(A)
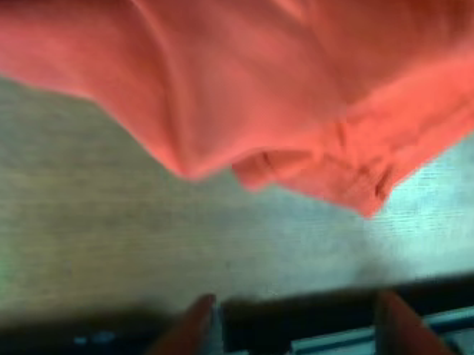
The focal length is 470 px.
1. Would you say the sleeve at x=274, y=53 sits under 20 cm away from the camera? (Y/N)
Y
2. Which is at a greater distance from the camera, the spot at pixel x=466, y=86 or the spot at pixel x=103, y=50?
spot at pixel x=466, y=86
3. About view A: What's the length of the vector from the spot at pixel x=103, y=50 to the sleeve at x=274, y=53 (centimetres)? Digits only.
5.0
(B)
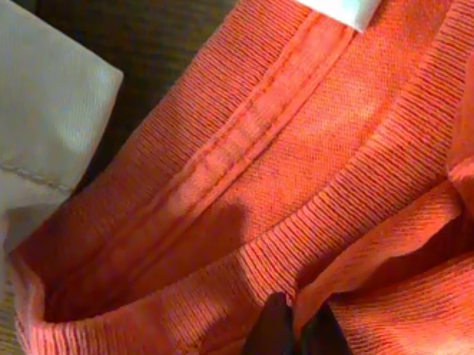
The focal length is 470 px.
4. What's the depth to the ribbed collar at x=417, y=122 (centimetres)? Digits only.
8.5
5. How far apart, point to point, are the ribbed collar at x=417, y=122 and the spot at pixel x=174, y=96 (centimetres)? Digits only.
5.1
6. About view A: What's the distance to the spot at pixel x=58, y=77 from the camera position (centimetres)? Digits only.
13.9
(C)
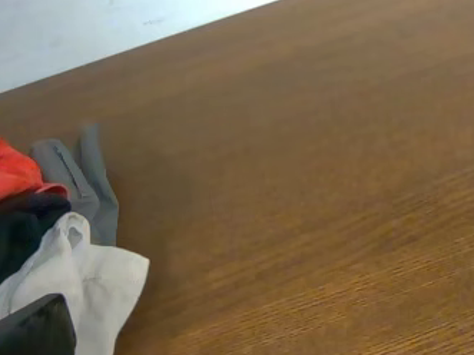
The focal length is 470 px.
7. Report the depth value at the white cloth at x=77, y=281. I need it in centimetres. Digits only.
27.3
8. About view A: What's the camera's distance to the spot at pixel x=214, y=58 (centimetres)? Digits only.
14.1
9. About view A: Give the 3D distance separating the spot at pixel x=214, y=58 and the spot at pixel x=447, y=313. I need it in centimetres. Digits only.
21.1
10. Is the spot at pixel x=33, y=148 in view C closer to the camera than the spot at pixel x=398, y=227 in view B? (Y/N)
N
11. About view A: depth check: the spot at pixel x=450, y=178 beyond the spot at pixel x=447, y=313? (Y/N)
N
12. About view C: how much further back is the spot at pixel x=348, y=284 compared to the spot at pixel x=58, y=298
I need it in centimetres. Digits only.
16.9
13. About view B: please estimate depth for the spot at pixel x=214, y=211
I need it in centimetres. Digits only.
10.1
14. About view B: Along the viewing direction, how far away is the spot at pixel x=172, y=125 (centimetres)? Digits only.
10.3
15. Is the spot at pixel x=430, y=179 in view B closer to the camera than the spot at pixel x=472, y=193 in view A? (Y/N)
Y
